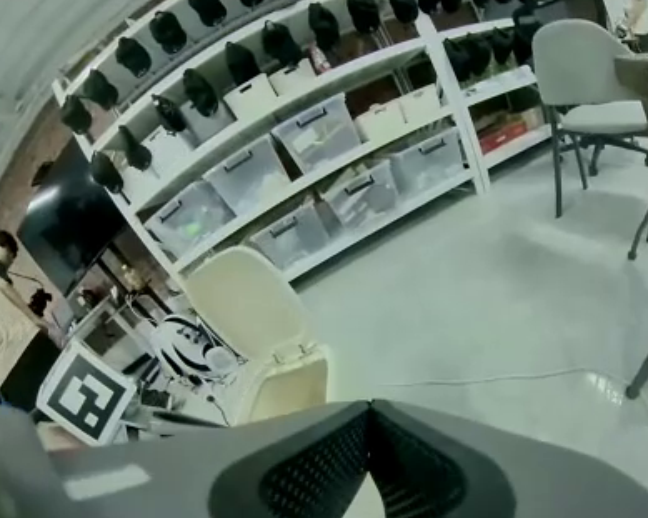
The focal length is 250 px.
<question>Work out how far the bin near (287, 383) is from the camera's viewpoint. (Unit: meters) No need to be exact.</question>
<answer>0.47 m.</answer>
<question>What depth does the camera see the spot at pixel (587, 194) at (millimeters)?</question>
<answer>863 mm.</answer>
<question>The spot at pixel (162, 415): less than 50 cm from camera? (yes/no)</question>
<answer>Yes.</answer>
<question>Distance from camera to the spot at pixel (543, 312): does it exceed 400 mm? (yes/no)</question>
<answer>Yes.</answer>
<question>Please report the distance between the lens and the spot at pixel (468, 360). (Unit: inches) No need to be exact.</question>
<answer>26 in.</answer>
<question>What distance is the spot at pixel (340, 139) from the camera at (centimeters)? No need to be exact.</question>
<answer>134 cm.</answer>
